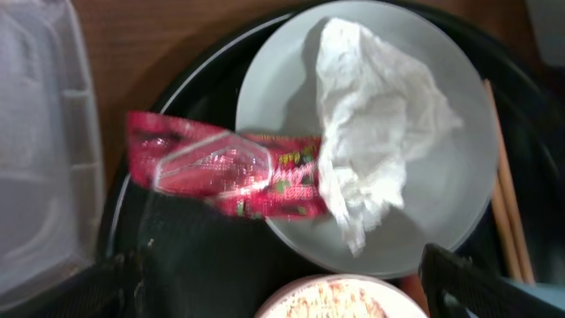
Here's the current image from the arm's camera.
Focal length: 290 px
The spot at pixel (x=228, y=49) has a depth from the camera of 18.4 centimeters.
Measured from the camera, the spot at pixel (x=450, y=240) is 20.0 centimeters away.
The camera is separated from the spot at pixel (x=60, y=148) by 17.4 centimeters.
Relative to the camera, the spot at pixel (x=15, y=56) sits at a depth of 17.2 centimeters.
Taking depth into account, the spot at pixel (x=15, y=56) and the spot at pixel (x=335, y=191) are 21.1 centimeters apart.
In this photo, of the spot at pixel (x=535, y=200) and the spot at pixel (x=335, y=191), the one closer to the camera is the spot at pixel (x=335, y=191).
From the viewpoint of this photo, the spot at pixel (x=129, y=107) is 19.1 centimeters away.
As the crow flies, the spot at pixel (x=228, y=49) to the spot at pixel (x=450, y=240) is 20.0 centimeters.
